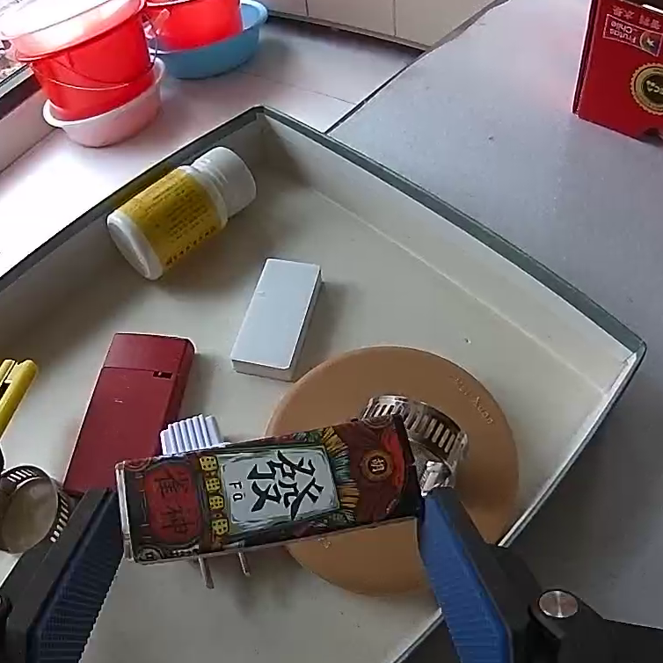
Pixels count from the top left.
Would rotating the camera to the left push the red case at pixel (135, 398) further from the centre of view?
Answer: No
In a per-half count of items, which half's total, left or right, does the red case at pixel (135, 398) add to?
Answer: Left
